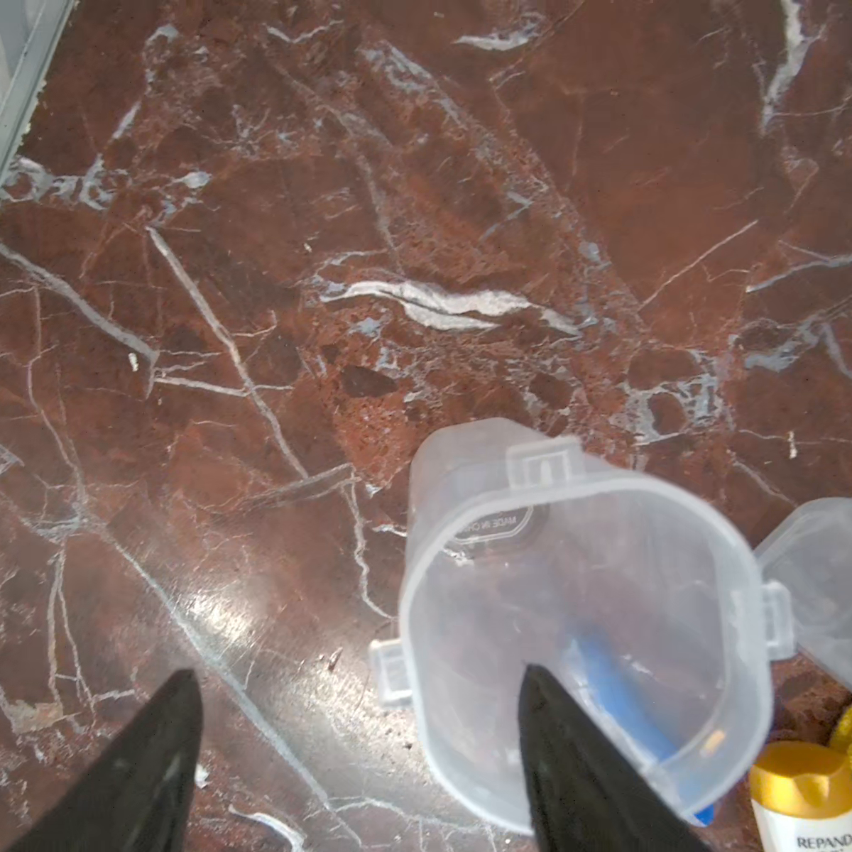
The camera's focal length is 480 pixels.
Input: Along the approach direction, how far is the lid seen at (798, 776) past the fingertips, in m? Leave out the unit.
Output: 0.068
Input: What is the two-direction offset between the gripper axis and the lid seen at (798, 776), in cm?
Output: right 20.8, then down 15.2
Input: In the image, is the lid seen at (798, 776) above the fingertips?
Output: no
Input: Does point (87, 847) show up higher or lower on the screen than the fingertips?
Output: lower
